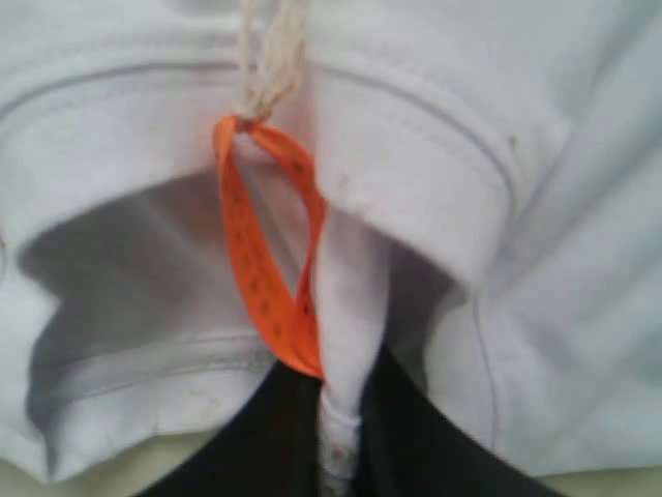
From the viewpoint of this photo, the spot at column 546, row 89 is 102 millimetres away.
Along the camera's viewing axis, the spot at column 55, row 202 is 97 millimetres out.
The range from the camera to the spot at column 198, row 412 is 123 millimetres.
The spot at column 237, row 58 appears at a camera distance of 98 millimetres.
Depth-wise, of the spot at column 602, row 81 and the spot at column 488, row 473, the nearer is the spot at column 488, row 473.
